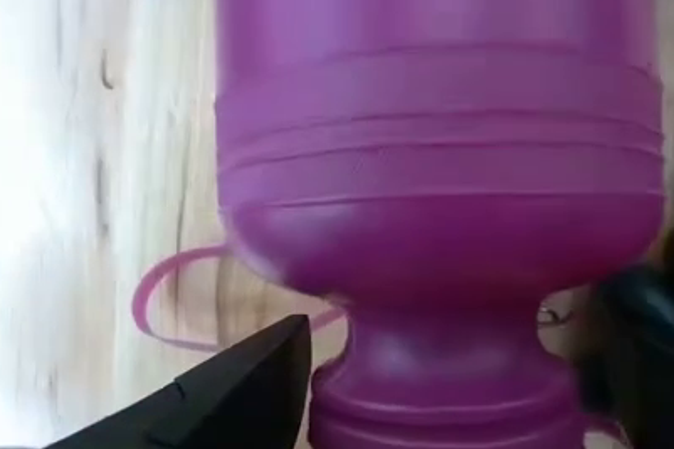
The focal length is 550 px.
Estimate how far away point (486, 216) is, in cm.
7.2
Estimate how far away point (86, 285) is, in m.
0.15
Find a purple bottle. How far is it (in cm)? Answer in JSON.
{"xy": [441, 140], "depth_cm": 7.2}
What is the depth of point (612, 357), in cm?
10.2
